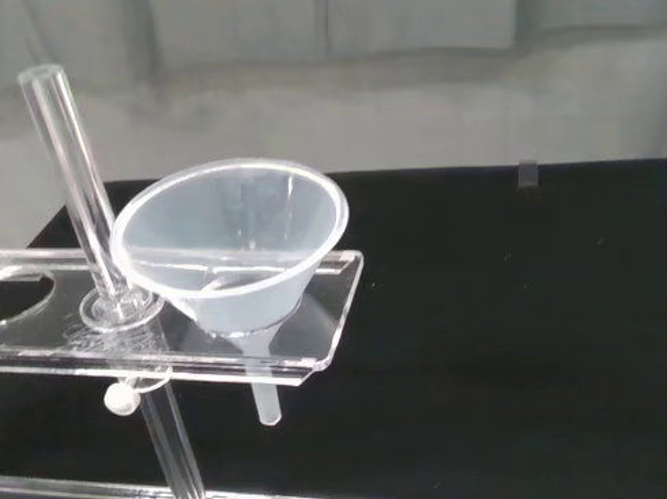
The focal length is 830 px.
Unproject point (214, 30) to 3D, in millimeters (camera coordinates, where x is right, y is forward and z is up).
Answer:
(-159, 1125, 293)

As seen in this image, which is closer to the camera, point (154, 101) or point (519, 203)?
point (519, 203)

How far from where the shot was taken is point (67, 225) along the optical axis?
31.58 inches

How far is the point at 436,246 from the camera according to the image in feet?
2.268

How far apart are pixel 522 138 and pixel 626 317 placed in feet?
2.082

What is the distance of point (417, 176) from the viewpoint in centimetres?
79.5

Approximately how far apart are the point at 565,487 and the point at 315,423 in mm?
159

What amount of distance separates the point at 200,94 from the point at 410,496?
0.847 meters

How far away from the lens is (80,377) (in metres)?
0.609

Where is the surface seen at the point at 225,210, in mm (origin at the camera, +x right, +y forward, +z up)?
(-44, 338, 16)

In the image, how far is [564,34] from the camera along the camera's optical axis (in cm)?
108.4

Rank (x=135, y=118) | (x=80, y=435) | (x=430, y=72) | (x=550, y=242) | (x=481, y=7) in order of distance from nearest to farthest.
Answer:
1. (x=80, y=435)
2. (x=550, y=242)
3. (x=481, y=7)
4. (x=430, y=72)
5. (x=135, y=118)

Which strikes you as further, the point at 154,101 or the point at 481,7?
the point at 154,101

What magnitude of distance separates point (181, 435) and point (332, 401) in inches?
6.76

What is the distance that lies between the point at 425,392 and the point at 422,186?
27.8 cm

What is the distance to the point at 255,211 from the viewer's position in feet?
1.105

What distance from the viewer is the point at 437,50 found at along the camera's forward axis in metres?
1.110

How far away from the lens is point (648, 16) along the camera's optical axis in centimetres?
105.1

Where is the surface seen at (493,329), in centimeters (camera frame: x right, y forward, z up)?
(11.4, 59.1, -5.7)

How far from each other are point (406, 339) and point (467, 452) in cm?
11.7

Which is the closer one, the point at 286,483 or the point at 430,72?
the point at 286,483

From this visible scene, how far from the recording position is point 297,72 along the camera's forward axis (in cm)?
116.1

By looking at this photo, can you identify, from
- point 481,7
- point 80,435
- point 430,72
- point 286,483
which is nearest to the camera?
point 286,483
